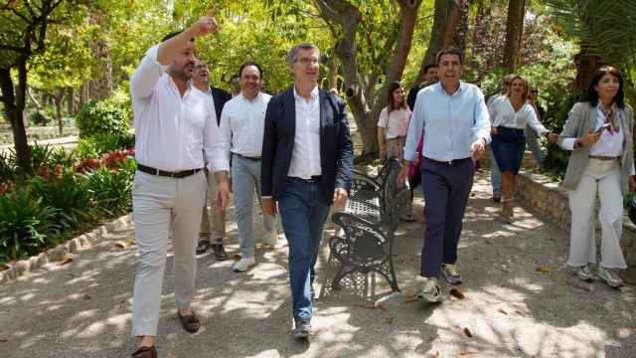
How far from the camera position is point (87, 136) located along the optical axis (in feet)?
51.1

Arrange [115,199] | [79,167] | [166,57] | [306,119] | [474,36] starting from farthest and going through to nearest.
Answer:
1. [474,36]
2. [79,167]
3. [115,199]
4. [306,119]
5. [166,57]

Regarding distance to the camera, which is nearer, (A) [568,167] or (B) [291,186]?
(B) [291,186]

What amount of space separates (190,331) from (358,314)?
135cm

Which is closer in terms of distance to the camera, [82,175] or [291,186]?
[291,186]

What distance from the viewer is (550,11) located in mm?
5918

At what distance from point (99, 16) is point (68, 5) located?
234cm

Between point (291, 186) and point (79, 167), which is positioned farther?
point (79, 167)

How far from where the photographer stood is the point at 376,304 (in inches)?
185

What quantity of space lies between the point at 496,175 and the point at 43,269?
22.1 feet

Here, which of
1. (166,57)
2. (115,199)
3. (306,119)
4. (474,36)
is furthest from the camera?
(474,36)

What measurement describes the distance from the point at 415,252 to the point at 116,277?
3.28 meters

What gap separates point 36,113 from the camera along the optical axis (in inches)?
1758

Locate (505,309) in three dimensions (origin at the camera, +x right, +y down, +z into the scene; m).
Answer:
(1.60, 1.11, 4.64)

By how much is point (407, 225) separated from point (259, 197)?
8.30ft

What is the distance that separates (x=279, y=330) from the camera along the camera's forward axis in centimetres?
421

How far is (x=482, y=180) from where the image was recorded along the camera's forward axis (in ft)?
36.4

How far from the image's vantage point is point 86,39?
44.1 feet

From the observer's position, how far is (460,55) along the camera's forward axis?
4.69m

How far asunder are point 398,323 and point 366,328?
28cm

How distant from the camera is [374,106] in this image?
11.8 m

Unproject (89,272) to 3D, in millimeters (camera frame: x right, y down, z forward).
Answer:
(-2446, 1007, 5840)

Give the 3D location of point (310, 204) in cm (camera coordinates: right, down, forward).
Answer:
(-6, 19, 405)
